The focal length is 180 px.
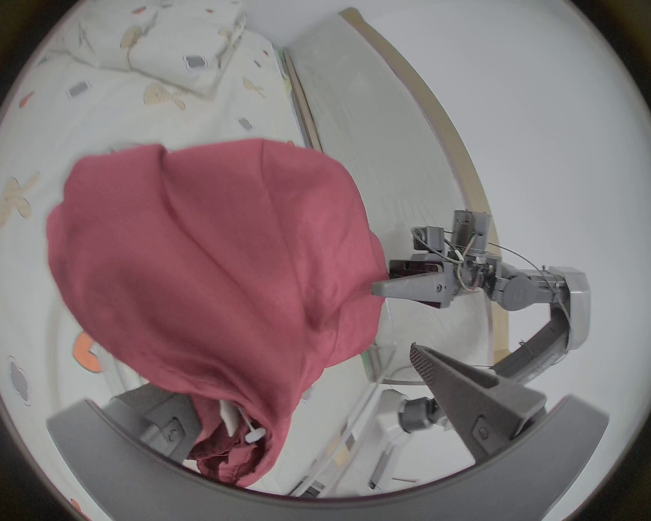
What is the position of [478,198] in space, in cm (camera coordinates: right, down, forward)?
(35.8, -14.7, 31.7)

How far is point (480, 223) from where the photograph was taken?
171mm

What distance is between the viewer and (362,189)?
0.428 m

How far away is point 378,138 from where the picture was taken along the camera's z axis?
14.99 inches

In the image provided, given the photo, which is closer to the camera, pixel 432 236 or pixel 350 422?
pixel 432 236

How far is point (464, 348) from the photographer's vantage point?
13.12 inches

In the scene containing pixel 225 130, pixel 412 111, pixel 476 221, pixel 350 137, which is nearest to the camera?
pixel 476 221

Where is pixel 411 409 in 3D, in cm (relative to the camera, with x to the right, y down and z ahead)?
(20.6, 35.7, 32.0)

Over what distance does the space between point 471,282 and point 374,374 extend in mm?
411

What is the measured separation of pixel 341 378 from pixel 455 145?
0.622 meters

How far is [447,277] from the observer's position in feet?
0.480

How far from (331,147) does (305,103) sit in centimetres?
22.9

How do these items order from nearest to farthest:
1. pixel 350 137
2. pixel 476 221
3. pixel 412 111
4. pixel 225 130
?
pixel 476 221
pixel 225 130
pixel 412 111
pixel 350 137

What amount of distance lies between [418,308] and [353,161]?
41.0cm

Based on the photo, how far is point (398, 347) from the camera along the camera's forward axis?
1.427 feet

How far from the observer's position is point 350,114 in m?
0.406

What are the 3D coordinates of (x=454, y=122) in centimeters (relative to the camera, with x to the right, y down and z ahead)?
(38.2, -41.0, 35.8)

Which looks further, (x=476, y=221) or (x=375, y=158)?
(x=375, y=158)

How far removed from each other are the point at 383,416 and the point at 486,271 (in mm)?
402

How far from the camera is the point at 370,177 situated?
16.15 inches

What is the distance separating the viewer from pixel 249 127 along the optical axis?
0.297 m

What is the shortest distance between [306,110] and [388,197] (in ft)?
1.393

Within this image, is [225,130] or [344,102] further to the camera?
[344,102]
